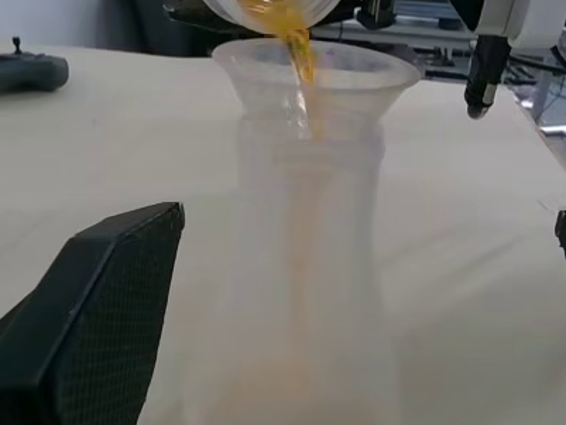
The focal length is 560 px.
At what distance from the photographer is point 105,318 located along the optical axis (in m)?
0.070

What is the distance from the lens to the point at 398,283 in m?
0.312

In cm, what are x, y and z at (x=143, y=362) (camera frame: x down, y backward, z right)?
(2.1, -8.2, -2.0)

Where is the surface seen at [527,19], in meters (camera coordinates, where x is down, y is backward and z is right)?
(-0.057, -0.157, 0.072)

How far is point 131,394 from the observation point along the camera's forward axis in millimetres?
78

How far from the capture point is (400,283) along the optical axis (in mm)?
312

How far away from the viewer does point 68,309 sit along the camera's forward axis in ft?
0.212

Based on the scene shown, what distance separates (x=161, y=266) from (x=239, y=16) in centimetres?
11.9

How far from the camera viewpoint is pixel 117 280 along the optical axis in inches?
2.91

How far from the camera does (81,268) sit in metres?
0.071

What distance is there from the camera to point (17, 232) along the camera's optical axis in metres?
0.353
